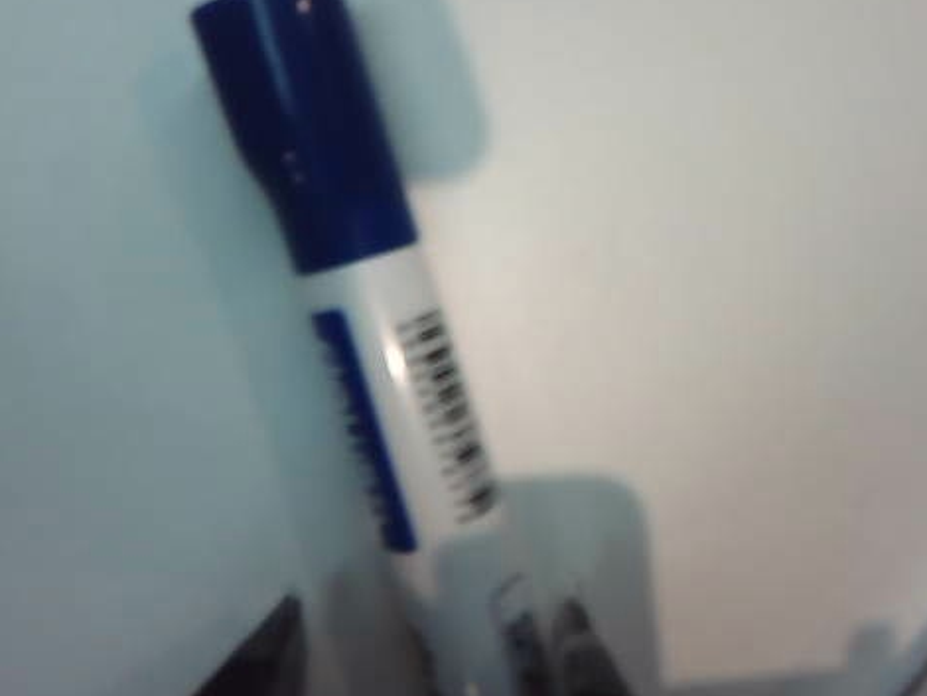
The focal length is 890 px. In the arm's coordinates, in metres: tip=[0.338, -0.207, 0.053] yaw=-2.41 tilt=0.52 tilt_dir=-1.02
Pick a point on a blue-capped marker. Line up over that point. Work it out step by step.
Blue-capped marker: pixel (275, 36)
Where the gripper would land: (429, 608)
Gap right in the image ≈ -0.018 m
Gap up in the image ≈ 0.063 m
Image right, in the arm's axes = (cos(yaw), sin(yaw)) = (cos(-2.41), sin(-2.41)) = (-0.744, -0.668)
Image up, in the arm's axes = (-sin(yaw), cos(yaw)) = (0.668, -0.744)
Move = gap right × image right + gap up × image up = -0.018 × (-0.744, -0.668) + 0.063 × (0.668, -0.744) = (0.055, -0.035) m
Goal = tip + move = (0.338, -0.207) + (0.055, -0.035) = (0.393, -0.242) m
Length of the move = √(0.055² + (-0.035)²) = 0.065 m
Lined up to begin with (within 0.02 m)? 0.065 ≥ 0.02, so no
